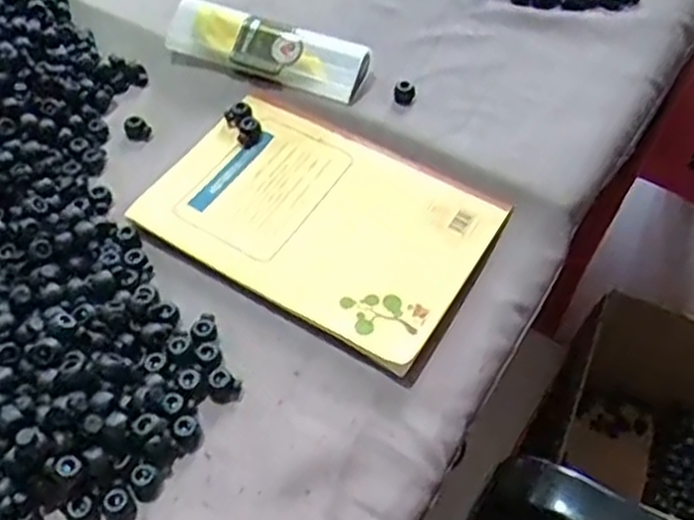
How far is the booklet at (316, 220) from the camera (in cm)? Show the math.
Endpoints: (189, 150), (457, 301)
Physical size ≈ 19.5 cm
Apparent size = √((457 - 189)² + (301 - 150)²) = 308 px
Focal length ≈ 790 px
Distance = focal length · physical size / apparent size = 790 · 19.5 / 308 = 50.0 cm
